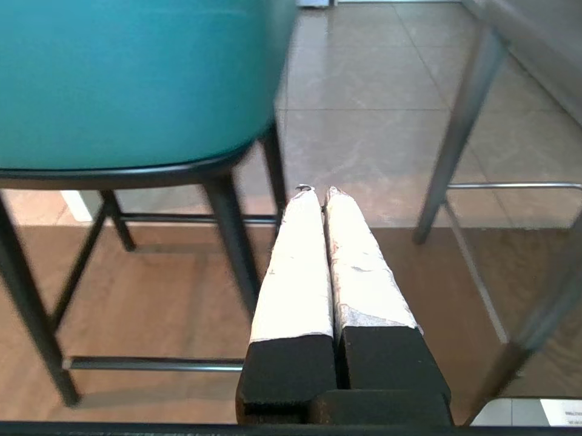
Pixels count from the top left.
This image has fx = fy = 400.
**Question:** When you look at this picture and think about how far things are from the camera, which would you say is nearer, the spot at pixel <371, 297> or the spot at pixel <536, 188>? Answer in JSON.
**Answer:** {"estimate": "spot at pixel <371, 297>"}

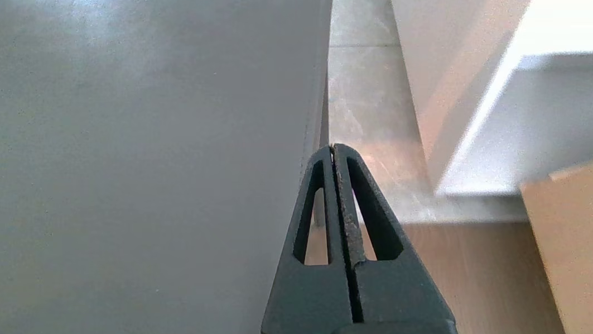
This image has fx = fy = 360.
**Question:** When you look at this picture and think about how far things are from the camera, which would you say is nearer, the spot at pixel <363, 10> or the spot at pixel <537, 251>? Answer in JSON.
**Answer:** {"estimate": "spot at pixel <537, 251>"}

